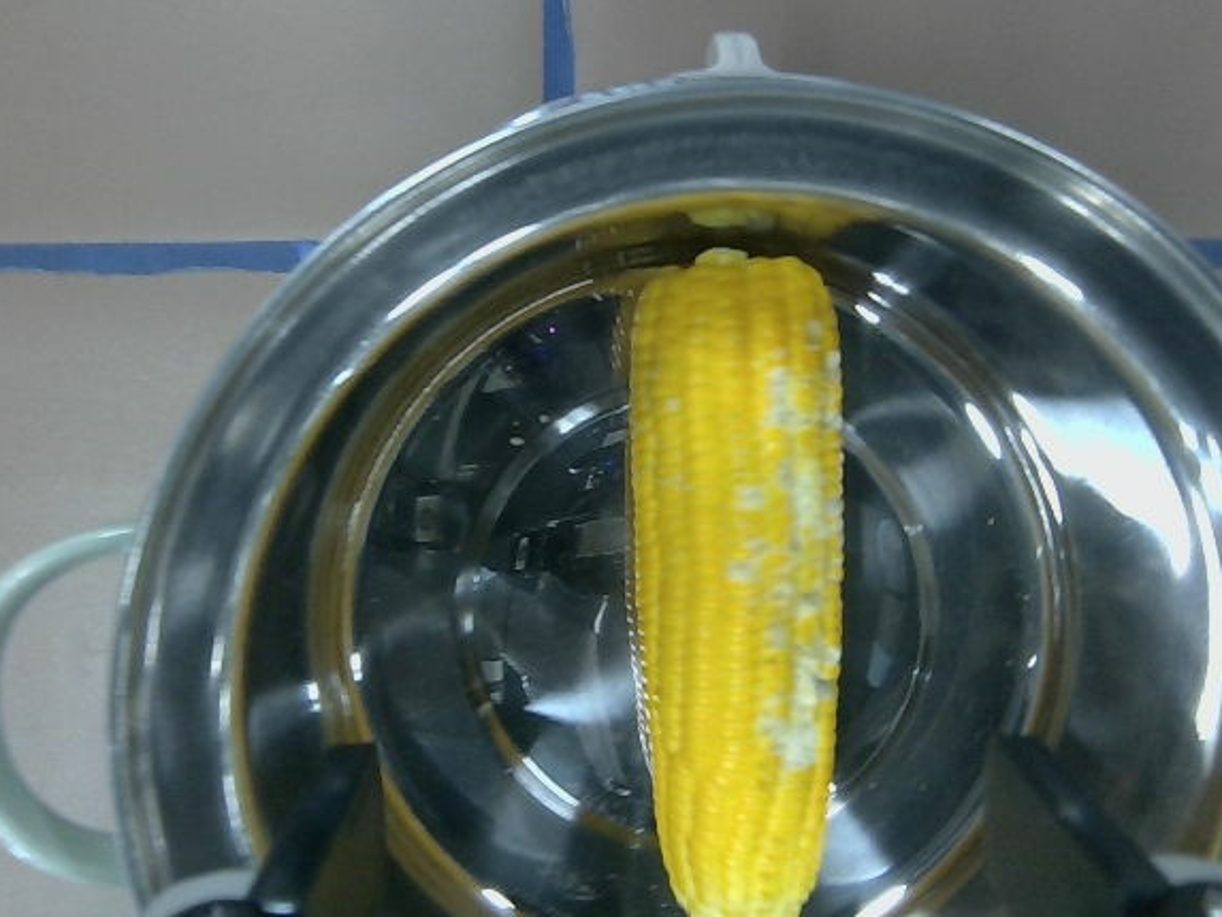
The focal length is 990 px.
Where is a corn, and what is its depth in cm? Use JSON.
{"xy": [736, 510], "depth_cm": 21.1}
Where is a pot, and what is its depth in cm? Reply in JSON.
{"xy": [376, 555], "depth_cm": 24.3}
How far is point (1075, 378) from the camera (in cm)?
21.8
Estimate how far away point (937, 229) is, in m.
0.198
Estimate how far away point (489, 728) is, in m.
0.273
